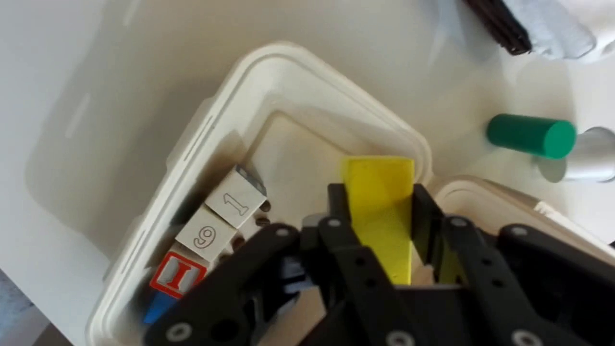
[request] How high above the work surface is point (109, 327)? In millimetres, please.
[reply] 39 mm
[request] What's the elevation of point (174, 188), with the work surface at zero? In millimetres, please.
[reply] 41 mm
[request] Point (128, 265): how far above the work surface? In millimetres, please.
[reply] 43 mm
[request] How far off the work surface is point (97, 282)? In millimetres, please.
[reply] 0 mm
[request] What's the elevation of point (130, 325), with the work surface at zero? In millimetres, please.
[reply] 28 mm
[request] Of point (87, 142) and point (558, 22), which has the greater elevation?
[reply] Point (558, 22)
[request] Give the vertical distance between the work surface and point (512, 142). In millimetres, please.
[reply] 29 mm
